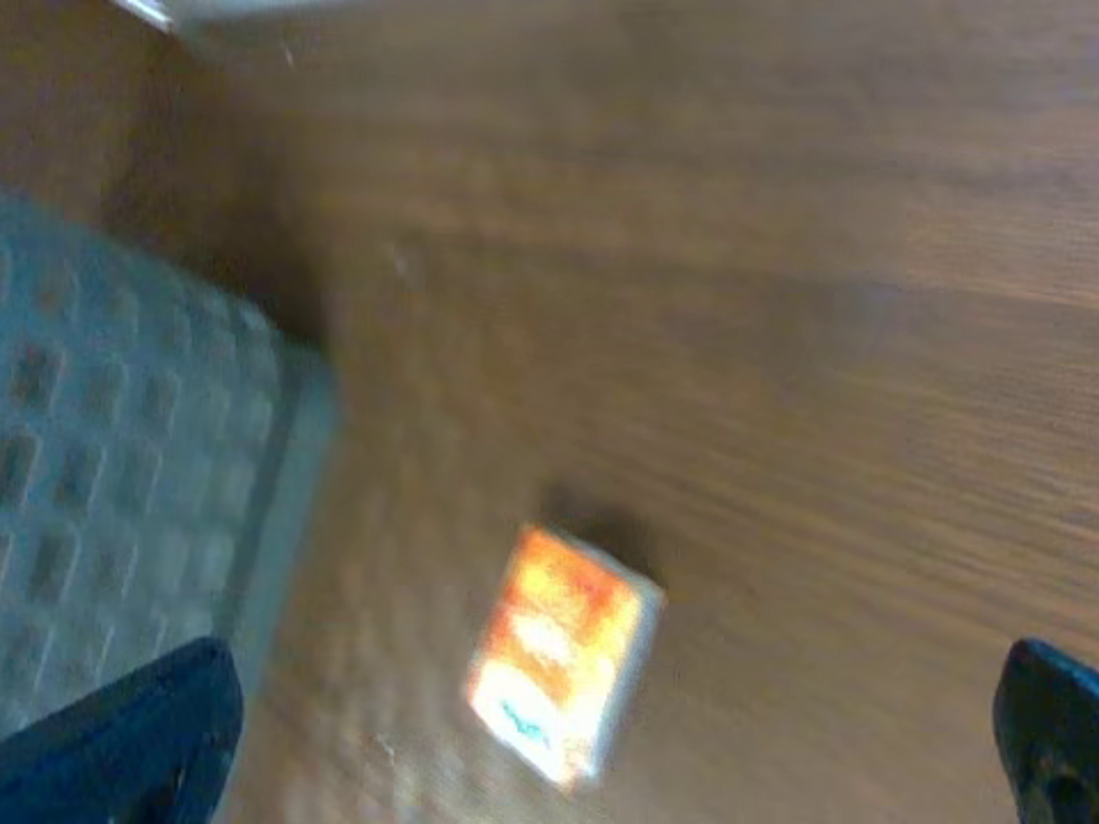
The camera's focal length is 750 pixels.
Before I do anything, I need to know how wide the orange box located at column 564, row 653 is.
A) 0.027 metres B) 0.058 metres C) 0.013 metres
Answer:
B
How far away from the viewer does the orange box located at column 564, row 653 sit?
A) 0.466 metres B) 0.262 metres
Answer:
B
